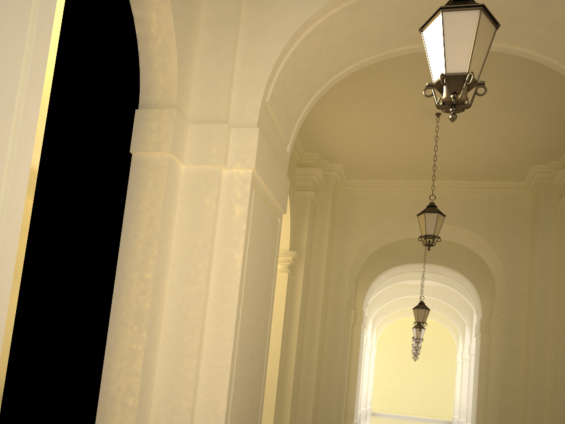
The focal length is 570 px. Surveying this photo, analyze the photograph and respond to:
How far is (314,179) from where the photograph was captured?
12767 mm

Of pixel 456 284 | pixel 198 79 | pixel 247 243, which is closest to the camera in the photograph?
pixel 247 243

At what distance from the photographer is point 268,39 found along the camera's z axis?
6116mm

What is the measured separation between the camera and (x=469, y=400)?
24556mm

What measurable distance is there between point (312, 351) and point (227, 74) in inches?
313

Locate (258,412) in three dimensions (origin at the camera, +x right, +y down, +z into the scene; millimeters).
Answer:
(-272, 2246, 6135)

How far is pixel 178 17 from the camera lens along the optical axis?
570 centimetres

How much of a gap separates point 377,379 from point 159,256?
116 feet

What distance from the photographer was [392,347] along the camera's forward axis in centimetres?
3859

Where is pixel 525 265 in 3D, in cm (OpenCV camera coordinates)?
(554, 122, 1299)

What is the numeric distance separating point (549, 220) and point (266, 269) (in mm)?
8299

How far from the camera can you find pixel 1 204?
7.72 feet

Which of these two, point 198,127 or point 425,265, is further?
point 425,265

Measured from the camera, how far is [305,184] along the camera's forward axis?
12.9 m

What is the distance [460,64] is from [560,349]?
890cm

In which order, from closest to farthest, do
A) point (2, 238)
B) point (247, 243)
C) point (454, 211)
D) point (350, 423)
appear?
point (2, 238) → point (247, 243) → point (454, 211) → point (350, 423)

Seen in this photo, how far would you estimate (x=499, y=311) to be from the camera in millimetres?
13342

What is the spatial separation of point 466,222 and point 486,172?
122cm

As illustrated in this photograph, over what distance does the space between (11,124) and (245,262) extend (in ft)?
11.1

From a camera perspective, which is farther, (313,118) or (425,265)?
(425,265)

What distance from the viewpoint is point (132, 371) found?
4.94 metres

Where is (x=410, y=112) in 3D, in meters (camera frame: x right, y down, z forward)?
(2.32, -1.77, 10.82)
